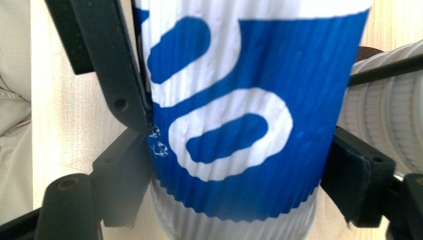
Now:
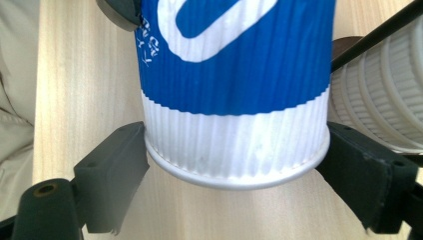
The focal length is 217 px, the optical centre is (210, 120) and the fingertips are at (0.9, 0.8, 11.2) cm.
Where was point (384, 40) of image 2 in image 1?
[389, 78]
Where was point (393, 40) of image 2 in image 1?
[398, 80]
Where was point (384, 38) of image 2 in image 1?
[389, 77]
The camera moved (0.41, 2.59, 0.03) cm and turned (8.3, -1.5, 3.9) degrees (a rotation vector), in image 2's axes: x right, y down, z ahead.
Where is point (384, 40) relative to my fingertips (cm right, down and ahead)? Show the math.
Match in image 1: (389, 78)
Lens distortion: small
Without the rotation = (389, 78) rotated by (-8.3, 1.5, -3.9) degrees = (393, 97)
Disparity in y = 97 - 40 = 57 px
Pixels from centre = 97 - 120 = -23 px
Depth = (focal length · move down - pixels from centre · move ahead) / disparity = (217 · 2.59 - (-23) · 0.03) / 57 = (562.03 - (-0.69)) / 57 = 562.72 / 57 = 9.9 cm
Right of the camera = (x - centre x) · depth / focal length = (384 - 210) · 9.9 / 217 = 7.9 cm
Down from the camera = (y - centre y) · depth / focal length = (40 - 120) · 9.9 / 217 = -3.6 cm
Offset = (right, down, depth) - fingertips = (7.9, -3.6, 9.9) - (0.9, 0.8, 11.2) = (7.0, -4.4, -1.3) cm
Between the fingers? no
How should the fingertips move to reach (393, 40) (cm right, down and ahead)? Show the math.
Match in image 1: (398, 80)
Lens distortion: small
Without the rotation = (398, 80) rotated by (-8.3, 1.5, -3.9) degrees = (402, 98)
Disparity in y = 98 - 40 = 58 px
Pixels from centre = 98 - 120 = -22 px
Depth = (focal length · move down - pixels from centre · move ahead) / disparity = (217 · 2.59 - (-22) · 0.03) / 58 = (562.03 - (-0.66)) / 58 = 562.69 / 58 = 9.7 cm
Right of the camera = (x - centre x) · depth / focal length = (393 - 210) · 9.7 / 217 = 8.2 cm
Down from the camera = (y - centre y) · depth / focal length = (40 - 120) · 9.7 / 217 = -3.6 cm
Offset = (right, down, depth) - fingertips = (8.2, -3.6, 9.7) - (0.9, 0.8, 11.2) = (7.3, -4.4, -1.5) cm
Between the fingers? no
